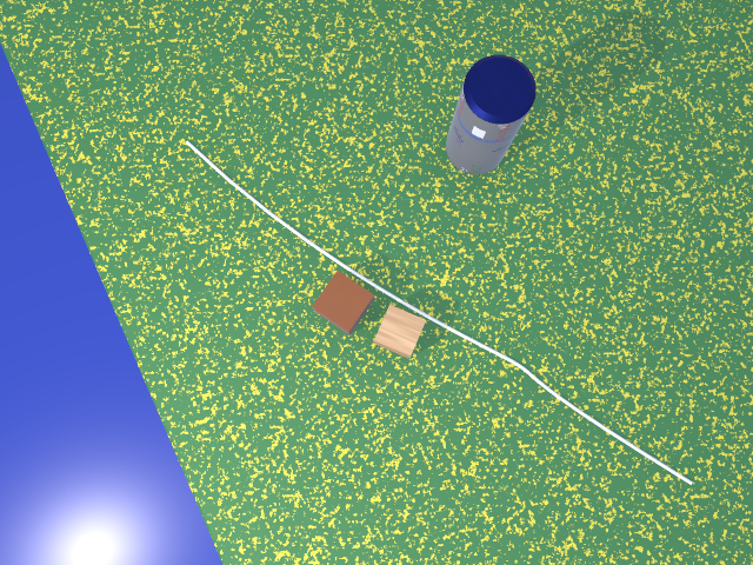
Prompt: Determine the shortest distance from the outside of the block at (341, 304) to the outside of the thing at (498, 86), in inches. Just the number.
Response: 5.5

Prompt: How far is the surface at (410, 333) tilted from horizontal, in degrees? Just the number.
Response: 0

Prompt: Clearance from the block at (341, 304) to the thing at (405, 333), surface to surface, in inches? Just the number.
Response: 0.6

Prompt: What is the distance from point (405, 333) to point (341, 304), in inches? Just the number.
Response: 2.3

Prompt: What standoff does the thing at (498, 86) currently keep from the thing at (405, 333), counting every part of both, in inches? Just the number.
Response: 5.4

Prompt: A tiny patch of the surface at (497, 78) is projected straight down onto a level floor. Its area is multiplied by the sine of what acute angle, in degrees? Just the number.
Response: 90

